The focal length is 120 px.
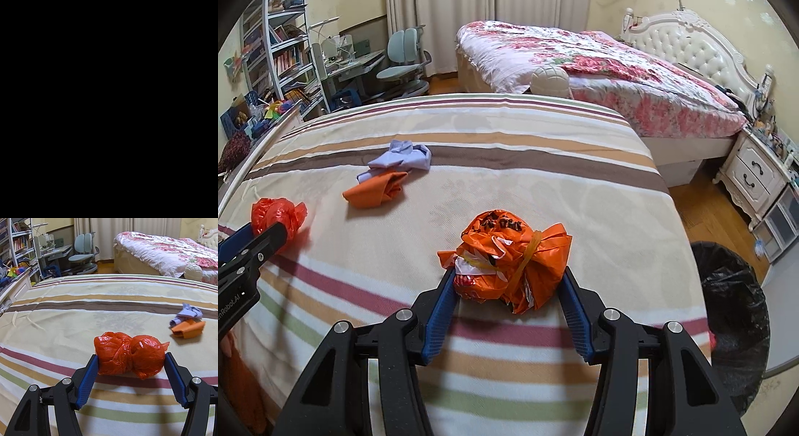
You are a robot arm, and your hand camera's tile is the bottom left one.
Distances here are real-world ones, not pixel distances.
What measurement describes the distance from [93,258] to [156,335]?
2.193m

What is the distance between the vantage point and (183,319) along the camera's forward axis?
173mm

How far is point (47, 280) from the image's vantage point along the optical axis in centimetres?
42.7

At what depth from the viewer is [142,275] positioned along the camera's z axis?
0.343 meters

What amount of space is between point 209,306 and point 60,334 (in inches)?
12.21

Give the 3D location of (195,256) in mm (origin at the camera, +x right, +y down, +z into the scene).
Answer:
(524, -453, 548)

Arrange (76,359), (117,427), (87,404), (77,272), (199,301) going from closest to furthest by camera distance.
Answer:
(117,427) → (87,404) → (76,359) → (199,301) → (77,272)

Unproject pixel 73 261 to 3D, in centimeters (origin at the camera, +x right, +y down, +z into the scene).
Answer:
(-64.4, -108.9, 186.3)

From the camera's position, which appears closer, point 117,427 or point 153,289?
point 117,427

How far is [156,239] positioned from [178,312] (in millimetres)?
1941

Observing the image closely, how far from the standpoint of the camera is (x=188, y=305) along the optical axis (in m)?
0.187

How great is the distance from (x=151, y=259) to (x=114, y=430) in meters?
0.791

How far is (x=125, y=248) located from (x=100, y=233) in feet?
4.930

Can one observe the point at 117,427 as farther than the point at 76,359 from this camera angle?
No

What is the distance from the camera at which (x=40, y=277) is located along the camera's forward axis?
60.02 inches

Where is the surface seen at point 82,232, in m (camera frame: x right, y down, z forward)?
(-0.636, -1.896, 1.949)

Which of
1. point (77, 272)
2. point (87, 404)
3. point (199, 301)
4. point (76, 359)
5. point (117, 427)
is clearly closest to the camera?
point (117, 427)

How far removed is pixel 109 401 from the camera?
0.381ft

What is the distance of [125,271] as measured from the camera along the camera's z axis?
1.552 meters

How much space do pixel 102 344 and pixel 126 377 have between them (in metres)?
0.051

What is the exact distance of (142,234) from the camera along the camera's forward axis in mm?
1514

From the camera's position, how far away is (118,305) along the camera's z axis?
238 millimetres

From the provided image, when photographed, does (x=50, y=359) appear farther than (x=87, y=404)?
Yes
